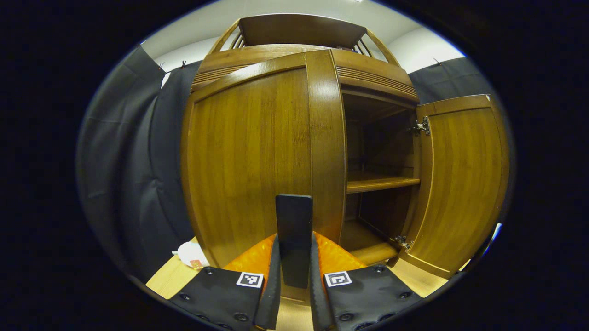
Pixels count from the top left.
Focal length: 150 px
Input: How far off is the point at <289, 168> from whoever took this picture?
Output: It's about 16.7 cm away.
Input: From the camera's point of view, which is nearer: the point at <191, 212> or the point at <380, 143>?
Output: The point at <191, 212> is closer.
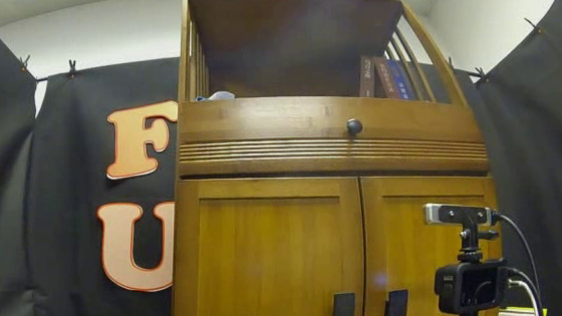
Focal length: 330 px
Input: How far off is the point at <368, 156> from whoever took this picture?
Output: It's about 53.5 cm away.
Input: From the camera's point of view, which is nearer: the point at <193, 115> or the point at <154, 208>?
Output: The point at <193, 115> is closer.
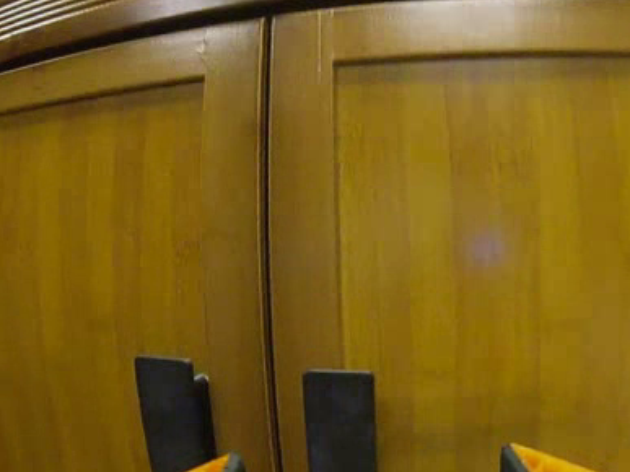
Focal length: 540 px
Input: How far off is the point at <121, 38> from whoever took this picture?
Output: It's about 29.5 cm away.
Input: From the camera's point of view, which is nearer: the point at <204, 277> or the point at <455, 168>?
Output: The point at <455, 168> is closer.
